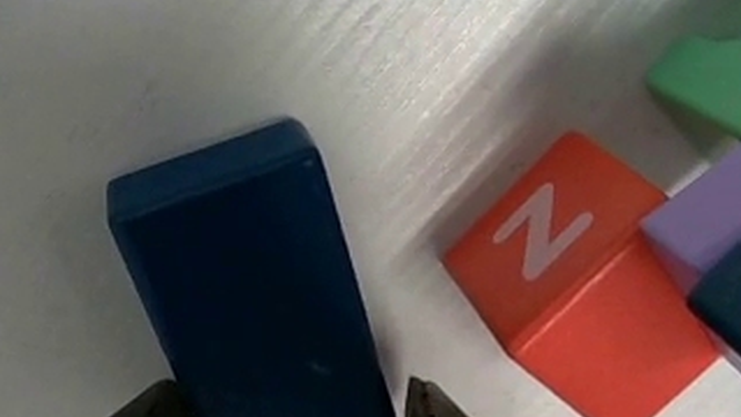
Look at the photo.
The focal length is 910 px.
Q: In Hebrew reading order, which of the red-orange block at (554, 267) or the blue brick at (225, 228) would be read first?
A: the red-orange block
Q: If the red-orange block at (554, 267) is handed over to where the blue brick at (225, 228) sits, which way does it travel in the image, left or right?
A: left
